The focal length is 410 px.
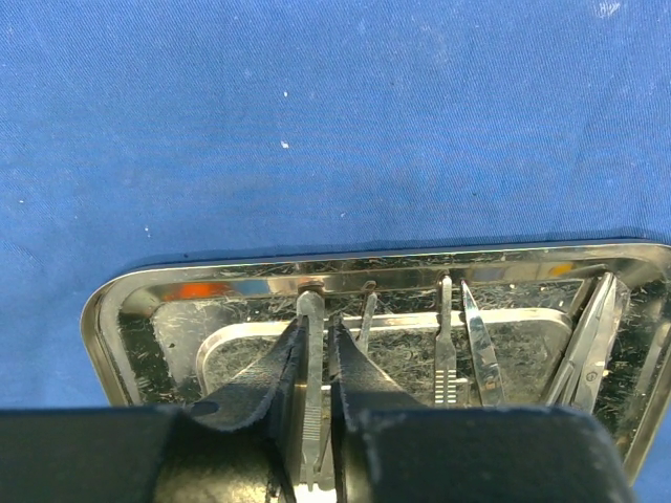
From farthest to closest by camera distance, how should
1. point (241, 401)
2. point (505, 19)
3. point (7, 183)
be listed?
point (7, 183), point (505, 19), point (241, 401)

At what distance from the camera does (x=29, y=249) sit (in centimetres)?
14.9

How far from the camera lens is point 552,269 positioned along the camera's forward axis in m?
0.158

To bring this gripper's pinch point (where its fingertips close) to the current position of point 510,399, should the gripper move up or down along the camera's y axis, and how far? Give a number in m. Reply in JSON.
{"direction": "down", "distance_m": 0.044}

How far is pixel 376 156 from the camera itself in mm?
135

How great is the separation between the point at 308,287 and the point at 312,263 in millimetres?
14

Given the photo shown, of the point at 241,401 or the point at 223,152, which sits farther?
the point at 223,152

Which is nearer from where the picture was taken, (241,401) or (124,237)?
(241,401)

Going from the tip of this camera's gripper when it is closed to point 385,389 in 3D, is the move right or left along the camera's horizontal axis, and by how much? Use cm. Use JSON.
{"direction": "right", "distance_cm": 1.7}

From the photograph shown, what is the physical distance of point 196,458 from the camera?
0.049 metres

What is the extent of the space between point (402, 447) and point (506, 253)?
0.123m

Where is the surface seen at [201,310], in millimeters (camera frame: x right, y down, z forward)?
(-58, 23, 167)

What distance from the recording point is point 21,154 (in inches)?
5.29

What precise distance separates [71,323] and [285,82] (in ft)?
0.425

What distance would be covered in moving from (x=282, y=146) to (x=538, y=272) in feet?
0.355

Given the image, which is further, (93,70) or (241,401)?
(93,70)

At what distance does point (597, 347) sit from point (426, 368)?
2.92 inches

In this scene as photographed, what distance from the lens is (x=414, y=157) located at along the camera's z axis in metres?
0.136

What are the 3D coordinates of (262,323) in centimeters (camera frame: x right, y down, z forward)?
(-3.3, 2.9, 17.0)

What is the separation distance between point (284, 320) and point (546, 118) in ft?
0.397

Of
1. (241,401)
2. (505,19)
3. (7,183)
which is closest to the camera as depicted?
(241,401)

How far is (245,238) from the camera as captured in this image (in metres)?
0.149

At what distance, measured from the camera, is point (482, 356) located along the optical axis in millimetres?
178

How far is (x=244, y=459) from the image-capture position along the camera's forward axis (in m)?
0.073

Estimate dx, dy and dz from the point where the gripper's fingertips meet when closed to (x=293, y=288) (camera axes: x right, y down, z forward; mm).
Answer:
(-11, -11, 14)

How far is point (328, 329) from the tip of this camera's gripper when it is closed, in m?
0.024

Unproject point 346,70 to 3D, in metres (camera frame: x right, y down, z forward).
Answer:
(0.001, -0.056, 0.124)
